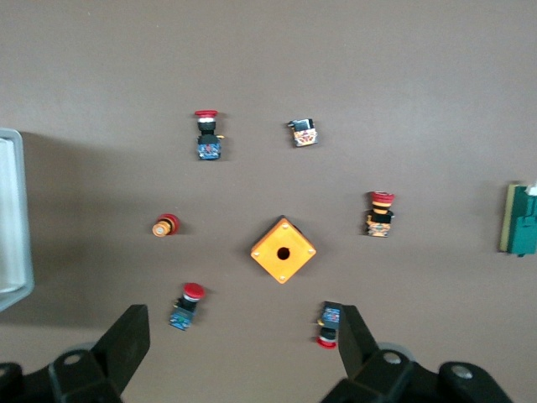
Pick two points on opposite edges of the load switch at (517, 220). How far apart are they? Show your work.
Real size ≈ 12.3 cm
Opposite edges: (517, 185), (517, 255)
Apparent size = 255 - 185 = 70 px
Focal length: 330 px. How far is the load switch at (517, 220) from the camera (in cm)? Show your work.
Depth = focal length · real size / apparent size = 330 · 12.3 / 70 = 58.0 cm
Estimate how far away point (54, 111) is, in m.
0.535
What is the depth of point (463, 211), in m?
0.575
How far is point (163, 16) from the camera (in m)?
0.513
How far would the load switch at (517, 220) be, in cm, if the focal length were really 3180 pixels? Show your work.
Depth = focal length · real size / apparent size = 3180 · 12.3 / 70 = 558.8 cm
